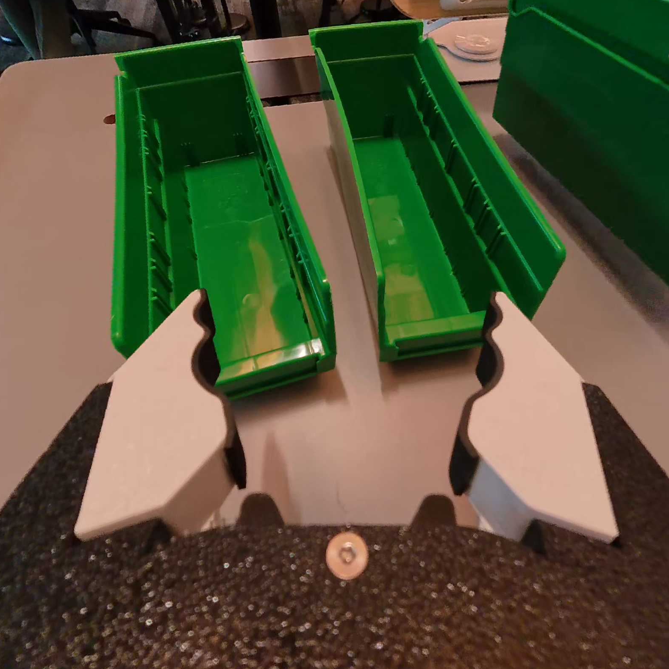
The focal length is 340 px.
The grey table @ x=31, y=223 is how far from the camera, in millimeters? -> 341 mm.
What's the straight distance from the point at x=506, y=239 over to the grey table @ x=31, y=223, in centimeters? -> I'd say 42.7 cm.
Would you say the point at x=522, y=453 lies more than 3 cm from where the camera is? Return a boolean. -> true
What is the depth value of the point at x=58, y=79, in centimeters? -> It's 46.3 cm away.
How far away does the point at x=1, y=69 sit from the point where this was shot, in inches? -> Roughly 72.8 in.
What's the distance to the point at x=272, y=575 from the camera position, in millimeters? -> It's 50 mm away.
